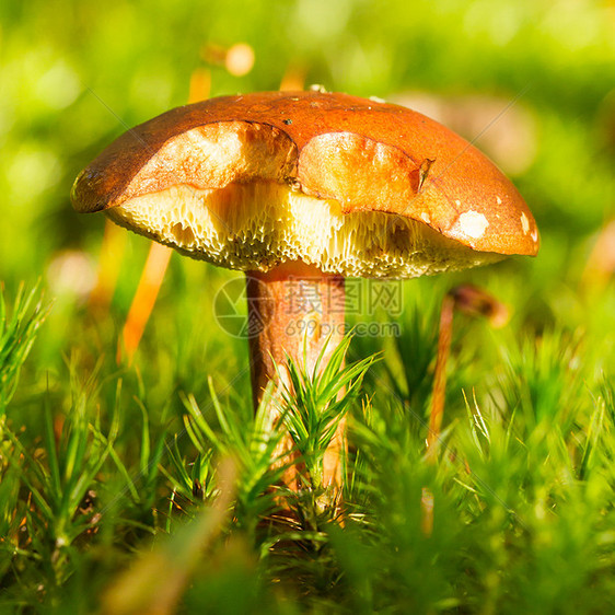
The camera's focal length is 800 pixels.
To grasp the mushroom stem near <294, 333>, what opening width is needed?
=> That'd be about 16 mm.
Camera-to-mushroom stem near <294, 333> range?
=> The depth is 139 mm.
